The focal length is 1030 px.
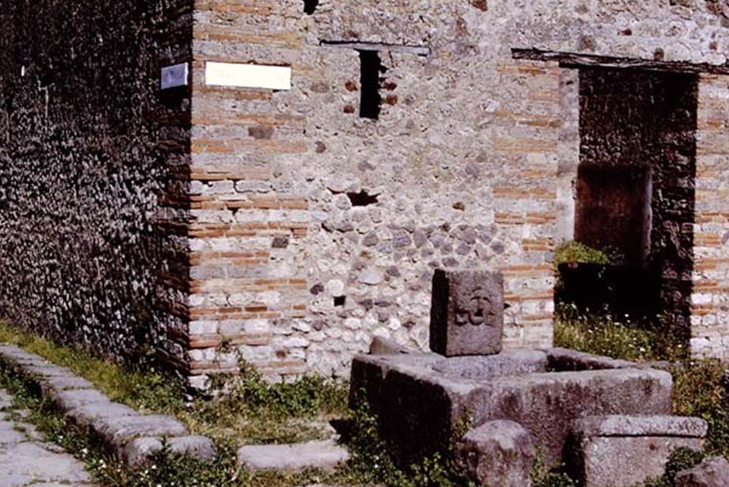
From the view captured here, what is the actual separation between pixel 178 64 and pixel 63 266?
3432mm

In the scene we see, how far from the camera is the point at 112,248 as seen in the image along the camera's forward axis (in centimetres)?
906

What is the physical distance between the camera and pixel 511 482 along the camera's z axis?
219 inches

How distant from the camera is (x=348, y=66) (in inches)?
321

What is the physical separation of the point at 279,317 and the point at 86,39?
3779 millimetres

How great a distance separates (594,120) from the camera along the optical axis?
1782cm

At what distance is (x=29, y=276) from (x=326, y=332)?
4.75 metres

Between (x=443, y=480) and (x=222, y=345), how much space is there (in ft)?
8.36

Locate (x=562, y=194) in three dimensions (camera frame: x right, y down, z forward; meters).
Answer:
(3.50, -0.86, 18.24)

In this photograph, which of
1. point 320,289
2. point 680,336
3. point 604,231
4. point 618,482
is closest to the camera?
point 618,482

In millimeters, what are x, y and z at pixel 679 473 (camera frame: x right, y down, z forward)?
(1710, 1250, 5615)

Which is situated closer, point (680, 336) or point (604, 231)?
point (680, 336)

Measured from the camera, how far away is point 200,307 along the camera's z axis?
24.7ft

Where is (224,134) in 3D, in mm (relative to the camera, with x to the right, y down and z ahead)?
(-1030, -799, 7580)

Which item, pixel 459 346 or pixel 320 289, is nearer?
pixel 459 346

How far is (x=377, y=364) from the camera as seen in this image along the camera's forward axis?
6.39 meters

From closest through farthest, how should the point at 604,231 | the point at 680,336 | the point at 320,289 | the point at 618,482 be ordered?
1. the point at 618,482
2. the point at 320,289
3. the point at 680,336
4. the point at 604,231

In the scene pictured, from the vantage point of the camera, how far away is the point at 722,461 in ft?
18.3

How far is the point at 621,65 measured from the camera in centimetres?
941

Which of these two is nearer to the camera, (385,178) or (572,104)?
(385,178)

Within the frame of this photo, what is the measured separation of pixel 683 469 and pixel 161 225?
14.0 feet

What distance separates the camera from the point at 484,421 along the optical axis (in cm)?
571

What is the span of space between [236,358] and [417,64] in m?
2.80
